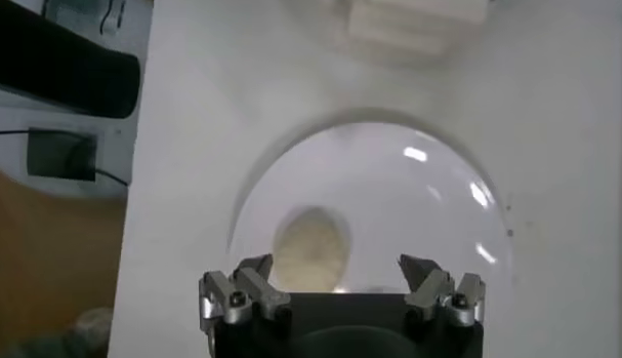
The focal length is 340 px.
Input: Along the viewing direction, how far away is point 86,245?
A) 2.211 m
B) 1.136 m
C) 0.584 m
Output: B
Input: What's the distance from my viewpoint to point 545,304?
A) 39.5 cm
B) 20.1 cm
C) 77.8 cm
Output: A
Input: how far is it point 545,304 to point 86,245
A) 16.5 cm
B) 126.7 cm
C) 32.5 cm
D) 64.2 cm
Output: B
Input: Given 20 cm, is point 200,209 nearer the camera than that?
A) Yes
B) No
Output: B
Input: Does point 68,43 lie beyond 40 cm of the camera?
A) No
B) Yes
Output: B
